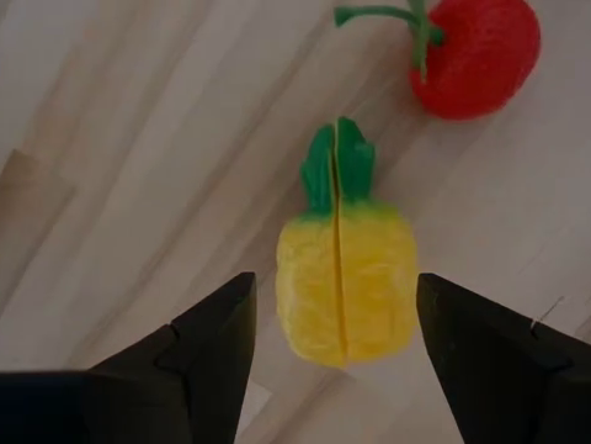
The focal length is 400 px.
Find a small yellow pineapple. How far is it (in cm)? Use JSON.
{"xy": [345, 278], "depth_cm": 11.7}
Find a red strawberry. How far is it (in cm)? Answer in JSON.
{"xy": [475, 56], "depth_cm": 11.5}
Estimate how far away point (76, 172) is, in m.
0.151
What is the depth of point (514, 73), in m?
0.117
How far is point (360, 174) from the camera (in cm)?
12.6
